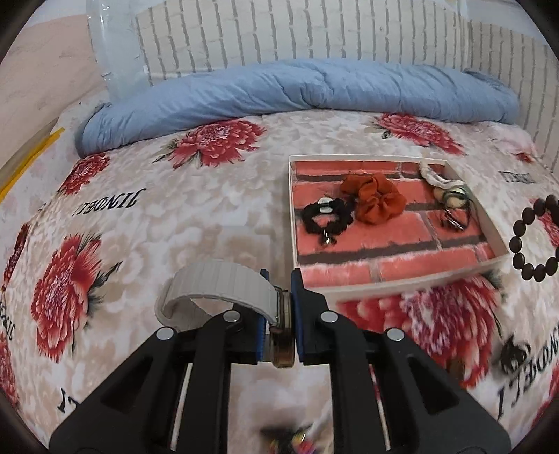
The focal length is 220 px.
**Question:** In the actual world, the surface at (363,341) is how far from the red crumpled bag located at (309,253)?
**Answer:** not in this picture

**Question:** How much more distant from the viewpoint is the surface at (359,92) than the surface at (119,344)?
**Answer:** 14.4 inches

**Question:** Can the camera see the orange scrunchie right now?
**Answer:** yes

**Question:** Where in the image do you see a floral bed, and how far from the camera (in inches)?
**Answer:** (175,210), 13.1 inches

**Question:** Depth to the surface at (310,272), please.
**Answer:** 9.4 inches

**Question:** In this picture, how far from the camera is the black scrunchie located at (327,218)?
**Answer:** 11.5 inches

